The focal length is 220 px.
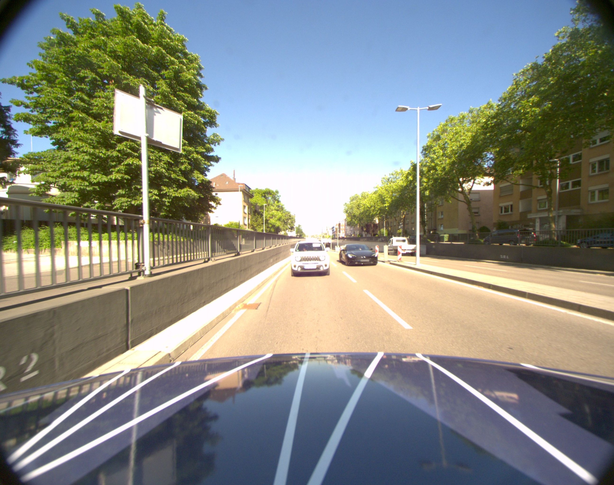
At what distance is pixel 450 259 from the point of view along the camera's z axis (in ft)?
68.7

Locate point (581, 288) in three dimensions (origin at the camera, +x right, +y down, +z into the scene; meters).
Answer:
(9.27, 1.49, 7.31)

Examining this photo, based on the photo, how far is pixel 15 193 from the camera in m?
21.8

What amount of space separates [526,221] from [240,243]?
36.6 meters

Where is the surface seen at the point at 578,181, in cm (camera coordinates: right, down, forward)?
(3046, -714, 2427)

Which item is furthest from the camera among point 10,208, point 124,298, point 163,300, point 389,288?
point 10,208

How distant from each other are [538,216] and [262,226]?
48715 mm

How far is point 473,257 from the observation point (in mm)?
18877

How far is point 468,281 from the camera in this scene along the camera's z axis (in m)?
7.31

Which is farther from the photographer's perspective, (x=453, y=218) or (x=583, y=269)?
(x=453, y=218)

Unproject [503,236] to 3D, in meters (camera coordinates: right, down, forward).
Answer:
(14.76, -0.60, 16.31)

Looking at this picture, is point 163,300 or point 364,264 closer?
point 163,300

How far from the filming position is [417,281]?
28.3 feet

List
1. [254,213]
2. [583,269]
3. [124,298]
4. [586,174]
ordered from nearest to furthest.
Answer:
[124,298] < [583,269] < [586,174] < [254,213]

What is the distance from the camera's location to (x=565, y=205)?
2363cm

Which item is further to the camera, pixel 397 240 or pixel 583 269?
pixel 397 240

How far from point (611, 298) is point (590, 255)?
25.5 feet

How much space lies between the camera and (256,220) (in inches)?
2195

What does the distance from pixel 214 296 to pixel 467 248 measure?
72.1ft

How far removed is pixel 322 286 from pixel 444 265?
1112cm

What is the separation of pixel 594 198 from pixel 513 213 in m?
8.43

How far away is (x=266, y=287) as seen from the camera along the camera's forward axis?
8.30 metres

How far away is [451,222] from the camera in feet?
141
